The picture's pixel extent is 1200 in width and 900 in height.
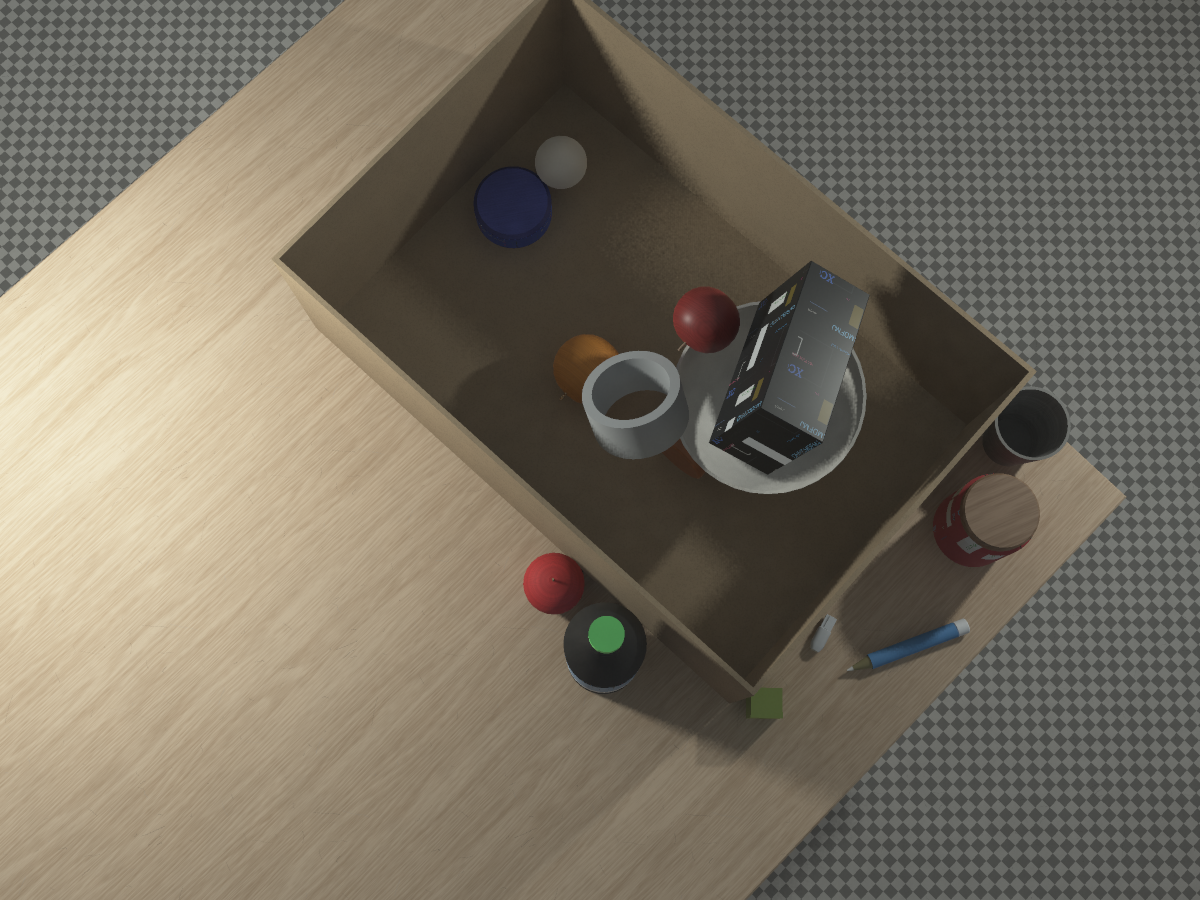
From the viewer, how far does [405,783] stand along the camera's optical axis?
1.419m

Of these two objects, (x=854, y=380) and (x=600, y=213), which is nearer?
(x=854, y=380)

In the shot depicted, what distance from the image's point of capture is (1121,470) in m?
2.175

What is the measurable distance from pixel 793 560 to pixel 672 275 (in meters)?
0.339

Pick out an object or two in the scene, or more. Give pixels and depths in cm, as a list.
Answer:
- plug (822, 634): 144.0 cm
- ball (561, 162): 148.3 cm

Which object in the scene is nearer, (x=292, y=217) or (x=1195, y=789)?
(x=292, y=217)

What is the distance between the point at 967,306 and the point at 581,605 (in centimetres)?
105.9

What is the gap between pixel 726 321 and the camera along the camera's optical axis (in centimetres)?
130.3

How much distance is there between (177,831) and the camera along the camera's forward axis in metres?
1.407

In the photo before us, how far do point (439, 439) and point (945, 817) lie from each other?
1.053 m

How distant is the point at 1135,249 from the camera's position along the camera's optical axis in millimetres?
2252

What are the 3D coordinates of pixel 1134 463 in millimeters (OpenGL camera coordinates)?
(837, -21, -2178)

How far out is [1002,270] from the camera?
7.359 ft

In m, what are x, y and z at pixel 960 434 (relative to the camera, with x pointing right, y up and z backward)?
(0.381, 0.016, -1.469)

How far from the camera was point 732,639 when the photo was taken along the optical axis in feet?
4.754

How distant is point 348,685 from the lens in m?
1.439

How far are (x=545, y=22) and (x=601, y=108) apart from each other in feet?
0.534

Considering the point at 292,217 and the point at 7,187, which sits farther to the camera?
the point at 7,187
